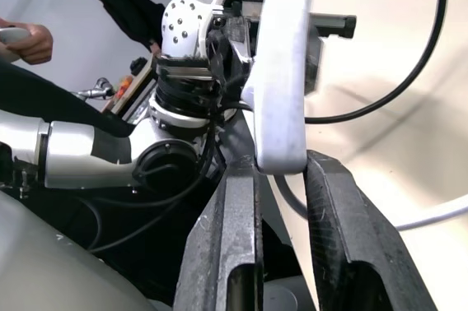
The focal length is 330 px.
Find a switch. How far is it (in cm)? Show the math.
Pixel: (280, 73)
Edges: (249, 78), (304, 80)
Size in the image = sqrt((304 - 249)^2 + (80 - 78)^2) = 55 px
Physical size: about 1.5 cm
Depth = focal length * physical size / size in the image = 330 * 1.5 / 55 = 9.0 cm
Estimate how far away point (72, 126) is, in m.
0.33
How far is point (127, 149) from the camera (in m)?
0.34
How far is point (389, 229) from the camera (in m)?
0.07
